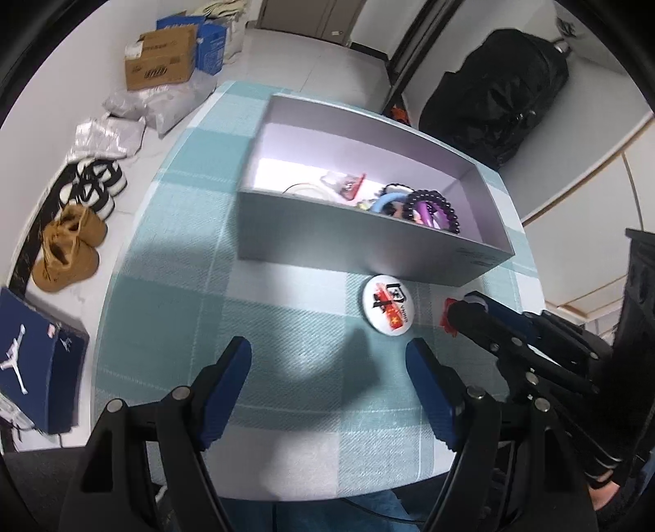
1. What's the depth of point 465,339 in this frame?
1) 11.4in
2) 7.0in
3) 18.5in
2) 7.0in
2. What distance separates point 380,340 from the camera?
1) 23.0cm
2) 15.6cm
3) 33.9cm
2) 15.6cm
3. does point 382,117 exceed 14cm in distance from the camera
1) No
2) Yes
2) Yes
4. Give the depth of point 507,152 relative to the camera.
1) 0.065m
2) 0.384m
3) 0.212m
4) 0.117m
2) 0.384m
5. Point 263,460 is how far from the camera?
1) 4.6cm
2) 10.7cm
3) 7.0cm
2) 10.7cm
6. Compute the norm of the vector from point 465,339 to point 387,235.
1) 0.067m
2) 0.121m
2) 0.121m
